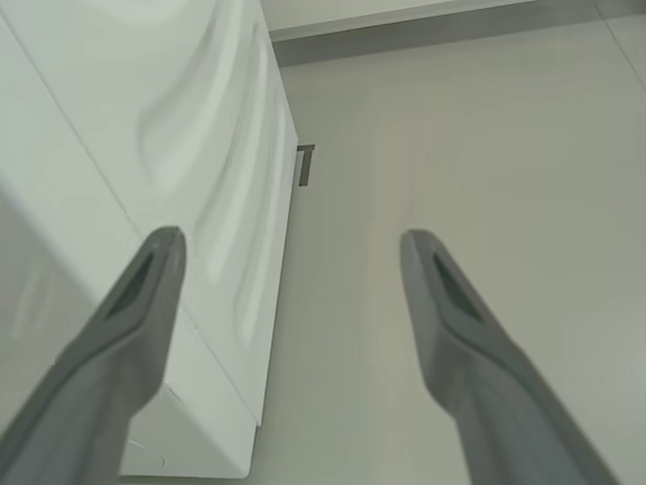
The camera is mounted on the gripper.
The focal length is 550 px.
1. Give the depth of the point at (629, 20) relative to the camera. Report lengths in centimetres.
79.4 centimetres
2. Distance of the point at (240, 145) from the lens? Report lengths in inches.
18.9 inches
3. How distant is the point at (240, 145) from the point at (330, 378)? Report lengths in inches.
8.9 inches
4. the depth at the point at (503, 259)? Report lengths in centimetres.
57.1 centimetres
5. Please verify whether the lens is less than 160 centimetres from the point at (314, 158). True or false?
true
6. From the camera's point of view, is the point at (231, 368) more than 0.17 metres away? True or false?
true
